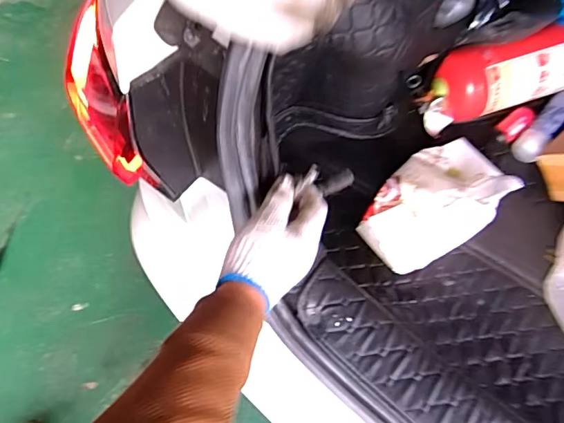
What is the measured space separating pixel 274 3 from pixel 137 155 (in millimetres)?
195

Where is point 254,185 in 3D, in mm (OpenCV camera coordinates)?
(-29, -27, 492)

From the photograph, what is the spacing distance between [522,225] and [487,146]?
0.511 feet

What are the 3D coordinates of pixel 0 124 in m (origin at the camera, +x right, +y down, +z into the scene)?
(-0.910, -0.280, 1.519)

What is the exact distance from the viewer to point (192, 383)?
34.9 cm

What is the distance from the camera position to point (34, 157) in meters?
1.466

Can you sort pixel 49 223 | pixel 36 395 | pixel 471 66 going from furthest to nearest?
1. pixel 49 223
2. pixel 36 395
3. pixel 471 66

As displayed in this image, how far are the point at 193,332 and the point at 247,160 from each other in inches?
6.57

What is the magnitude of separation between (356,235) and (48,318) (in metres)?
0.914

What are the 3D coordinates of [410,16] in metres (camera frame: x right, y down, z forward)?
(0.194, -0.293, 0.709)

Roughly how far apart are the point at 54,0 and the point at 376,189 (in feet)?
5.588

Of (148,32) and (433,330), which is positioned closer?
(148,32)

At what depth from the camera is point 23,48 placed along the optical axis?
166.4cm

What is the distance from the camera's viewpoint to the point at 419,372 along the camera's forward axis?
591mm

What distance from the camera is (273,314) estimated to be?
0.634 meters

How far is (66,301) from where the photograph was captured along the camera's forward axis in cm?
127.7

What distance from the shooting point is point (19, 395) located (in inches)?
45.80

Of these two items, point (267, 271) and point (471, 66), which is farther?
point (471, 66)

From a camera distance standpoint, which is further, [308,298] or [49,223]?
[49,223]

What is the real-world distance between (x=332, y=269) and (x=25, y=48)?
1.549 metres

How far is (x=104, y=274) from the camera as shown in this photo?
1307 millimetres

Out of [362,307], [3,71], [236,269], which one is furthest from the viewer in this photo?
[3,71]

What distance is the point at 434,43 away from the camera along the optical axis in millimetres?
801
